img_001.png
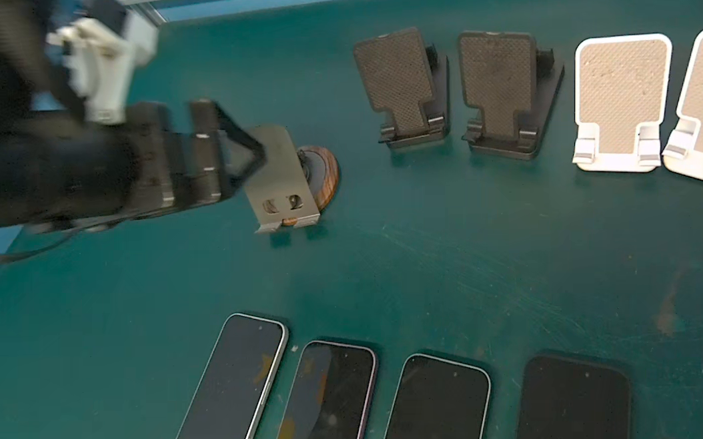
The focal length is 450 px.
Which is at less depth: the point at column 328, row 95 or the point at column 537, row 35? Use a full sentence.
Between the point at column 328, row 95 and the point at column 537, row 35, the one that comes first in depth is the point at column 537, row 35.
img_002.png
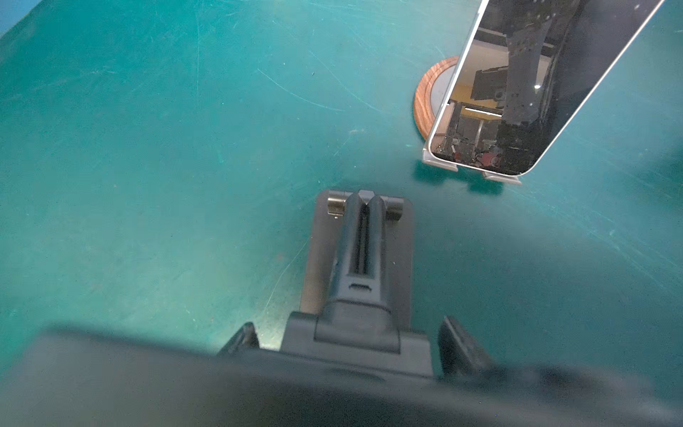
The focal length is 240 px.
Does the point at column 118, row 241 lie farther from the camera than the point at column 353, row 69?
no
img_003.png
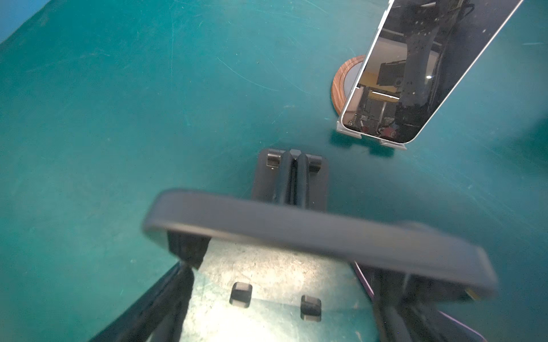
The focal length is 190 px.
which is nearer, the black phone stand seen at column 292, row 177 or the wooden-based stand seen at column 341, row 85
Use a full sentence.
Measured from the camera, the closer of the black phone stand seen at column 292, row 177 and the wooden-based stand seen at column 341, row 85 is the black phone stand.
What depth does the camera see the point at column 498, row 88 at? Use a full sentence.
From the lens, the point at column 498, row 88 is about 22.1 centimetres away.
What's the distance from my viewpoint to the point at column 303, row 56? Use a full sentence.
By my estimate, the point at column 303, row 56 is 23.8 centimetres from the camera.
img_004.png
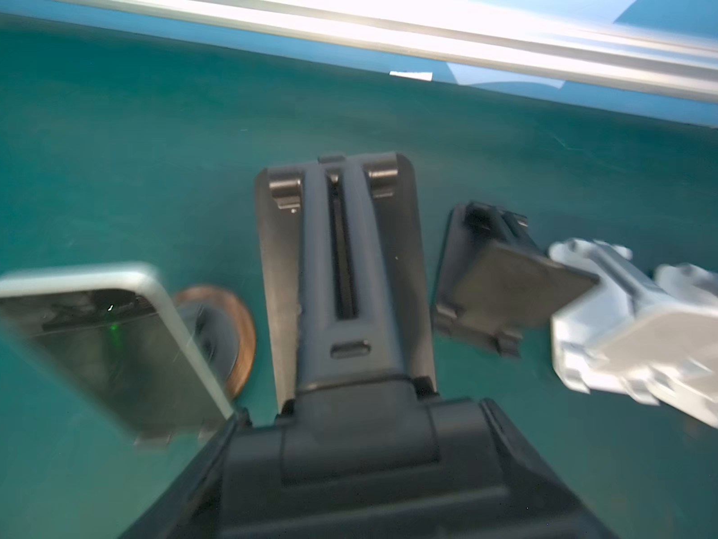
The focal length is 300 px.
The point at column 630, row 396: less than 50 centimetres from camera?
yes
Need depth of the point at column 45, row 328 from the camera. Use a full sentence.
By my estimate, the point at column 45, row 328 is 13.2 centimetres from the camera.
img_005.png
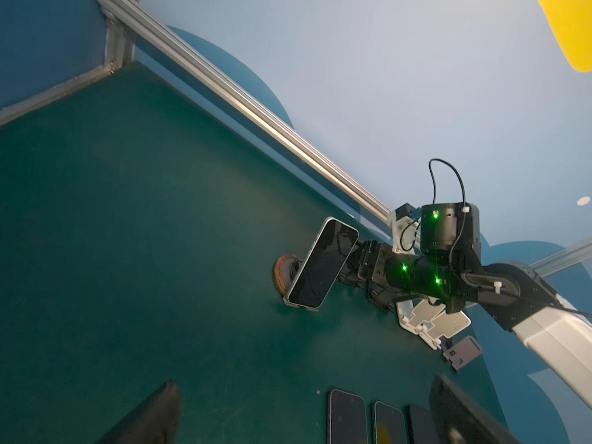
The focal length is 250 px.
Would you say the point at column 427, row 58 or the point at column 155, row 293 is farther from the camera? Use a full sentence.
Given the point at column 427, row 58 and the point at column 155, row 293, the farther one from the lens is the point at column 427, row 58.
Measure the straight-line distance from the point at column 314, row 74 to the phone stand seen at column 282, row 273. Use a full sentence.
A straight line from the point at column 314, row 74 to the phone stand seen at column 282, row 273 would be 36.1 centimetres long.
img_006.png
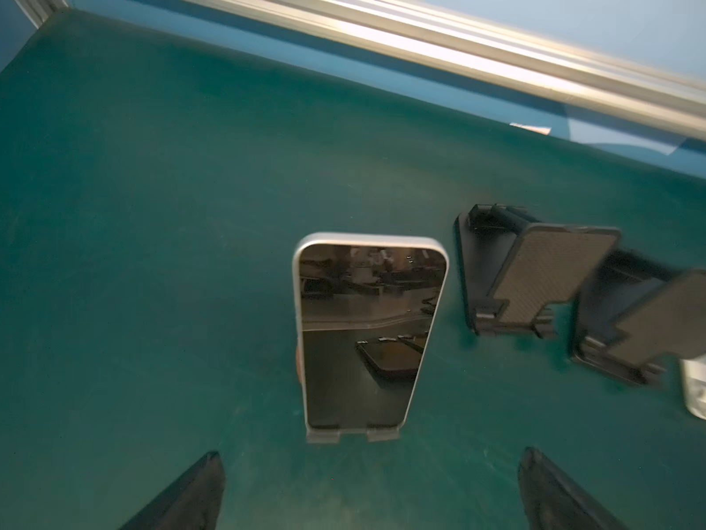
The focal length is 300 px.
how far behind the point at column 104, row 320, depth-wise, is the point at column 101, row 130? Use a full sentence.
The point at column 101, row 130 is more remote from the camera than the point at column 104, row 320 by 6.8 centimetres.
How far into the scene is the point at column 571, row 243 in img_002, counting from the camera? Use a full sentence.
The camera depth at the point at column 571, row 243 in img_002 is 17.2 centimetres.
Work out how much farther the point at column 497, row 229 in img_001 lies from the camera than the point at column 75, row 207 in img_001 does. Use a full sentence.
The extra depth of the point at column 497, row 229 in img_001 over the point at column 75, row 207 in img_001 is 9.6 centimetres.
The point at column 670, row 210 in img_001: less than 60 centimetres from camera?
yes
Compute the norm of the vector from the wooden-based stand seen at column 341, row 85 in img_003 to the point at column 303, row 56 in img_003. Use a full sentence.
The 3D distance between the wooden-based stand seen at column 341, row 85 in img_003 and the point at column 303, row 56 in img_003 comes to 7.5 centimetres.
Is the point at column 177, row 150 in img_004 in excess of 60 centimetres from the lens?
no
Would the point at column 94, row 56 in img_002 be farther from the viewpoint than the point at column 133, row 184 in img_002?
yes
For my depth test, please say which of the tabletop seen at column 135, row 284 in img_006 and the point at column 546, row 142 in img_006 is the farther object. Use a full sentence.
Between the tabletop seen at column 135, row 284 in img_006 and the point at column 546, row 142 in img_006, the greater distance from the camera belongs to the point at column 546, row 142 in img_006.
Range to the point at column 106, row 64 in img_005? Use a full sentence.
The estimated depth of the point at column 106, row 64 in img_005 from the camera is 49.1 centimetres.
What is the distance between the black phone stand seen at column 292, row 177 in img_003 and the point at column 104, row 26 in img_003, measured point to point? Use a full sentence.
The 3D distance between the black phone stand seen at column 292, row 177 in img_003 and the point at column 104, row 26 in img_003 comes to 30.9 centimetres.
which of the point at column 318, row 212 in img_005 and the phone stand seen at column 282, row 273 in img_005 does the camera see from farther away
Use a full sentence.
Of the two, the point at column 318, row 212 in img_005 and the phone stand seen at column 282, row 273 in img_005, the farther is the point at column 318, row 212 in img_005.
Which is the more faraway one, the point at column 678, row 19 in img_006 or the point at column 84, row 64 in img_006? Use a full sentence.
Between the point at column 678, row 19 in img_006 and the point at column 84, row 64 in img_006, the more distant from the lens is the point at column 84, row 64 in img_006.
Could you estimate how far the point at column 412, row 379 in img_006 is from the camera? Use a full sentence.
The range from the camera to the point at column 412, row 379 in img_006 is 16.5 centimetres.
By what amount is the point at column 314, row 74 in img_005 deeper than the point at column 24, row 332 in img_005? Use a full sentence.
Measured from the camera, the point at column 314, row 74 in img_005 sits behind the point at column 24, row 332 in img_005 by 26.7 centimetres.
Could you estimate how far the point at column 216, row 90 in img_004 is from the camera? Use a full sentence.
In camera coordinates, the point at column 216, row 90 in img_004 has a depth of 31.8 centimetres.
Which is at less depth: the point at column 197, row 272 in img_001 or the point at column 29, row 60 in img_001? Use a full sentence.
Comparing the point at column 197, row 272 in img_001 with the point at column 29, row 60 in img_001, the nearer to the camera is the point at column 29, row 60 in img_001.
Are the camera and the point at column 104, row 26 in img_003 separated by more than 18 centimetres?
yes
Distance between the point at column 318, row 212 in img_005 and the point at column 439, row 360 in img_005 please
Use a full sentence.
The real-world distance between the point at column 318, row 212 in img_005 and the point at column 439, row 360 in img_005 is approximately 41.7 centimetres.
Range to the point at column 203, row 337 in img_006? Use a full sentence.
From the lens, the point at column 203, row 337 in img_006 is about 24.2 centimetres away.
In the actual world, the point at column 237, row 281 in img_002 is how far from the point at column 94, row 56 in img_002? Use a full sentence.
The 3D distance between the point at column 237, row 281 in img_002 and the point at column 94, row 56 in img_002 comes to 24.5 centimetres.
